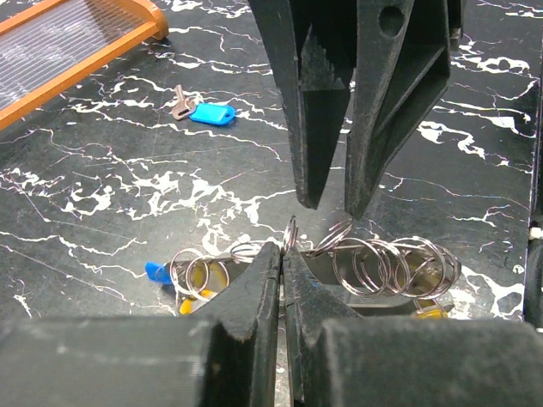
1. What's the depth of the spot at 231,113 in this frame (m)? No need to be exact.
~0.34 m
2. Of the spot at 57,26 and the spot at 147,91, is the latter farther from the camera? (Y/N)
N
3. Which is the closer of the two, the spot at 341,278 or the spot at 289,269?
the spot at 289,269
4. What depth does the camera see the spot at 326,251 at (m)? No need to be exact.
~0.25 m
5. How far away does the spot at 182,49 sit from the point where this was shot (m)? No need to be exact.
~0.43 m
